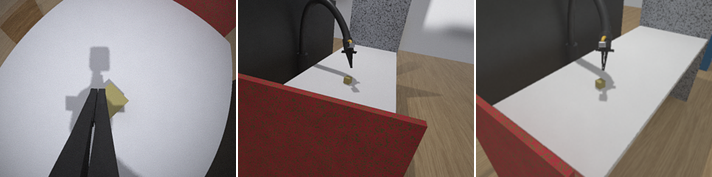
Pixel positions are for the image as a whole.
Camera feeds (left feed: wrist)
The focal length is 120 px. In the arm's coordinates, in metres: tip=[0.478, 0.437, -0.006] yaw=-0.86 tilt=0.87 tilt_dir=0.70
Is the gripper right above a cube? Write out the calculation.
Cube: at (114, 99)
Where the gripper would land if lowered vertically: (101, 100)
Offset right in the image ~ 0.019 m
Offset up in the image ~ 0.001 m
Image right, in the arm's axes = (cos(yaw), sin(yaw)) = (cos(-0.86), sin(-0.86)) = (0.652, -0.758)
Image up, in the arm's axes = (-sin(yaw), cos(yaw)) = (0.758, 0.652)
Move = offset right * image right + offset up * image up = 0.019 * (0.652, -0.758) + 0.001 * (0.758, 0.652) = (0.013, -0.014) m
New position = tip + move = (0.478, 0.437) + (0.013, -0.014) = (0.491, 0.423) m
Distance to move = sqrt(0.013**2 + (-0.014)**2) = 0.019 m
Lined up (within 0.02 m)? 0.019 < 0.02, so yes
